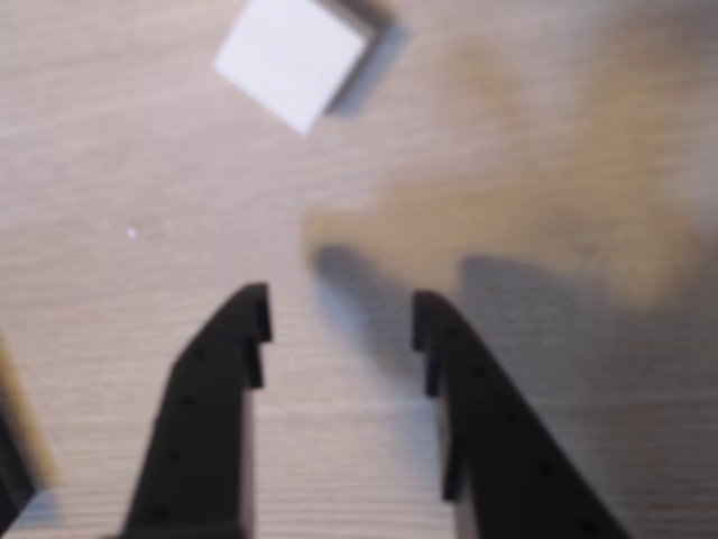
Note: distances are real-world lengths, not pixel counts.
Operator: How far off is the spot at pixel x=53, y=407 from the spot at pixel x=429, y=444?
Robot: ~15.9 cm
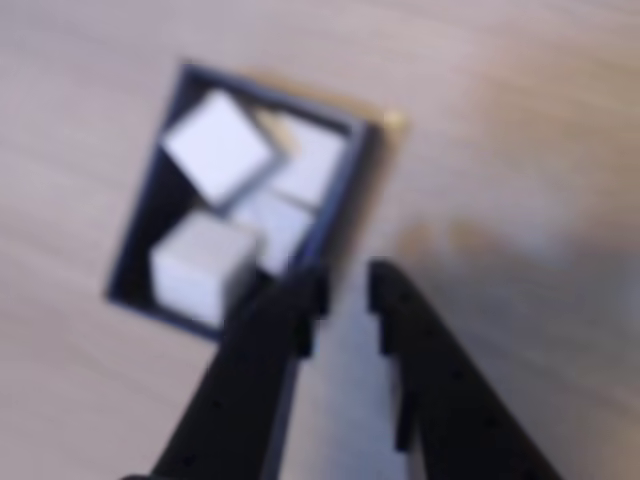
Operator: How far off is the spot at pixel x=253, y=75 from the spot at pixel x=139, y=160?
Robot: ~8.0 cm
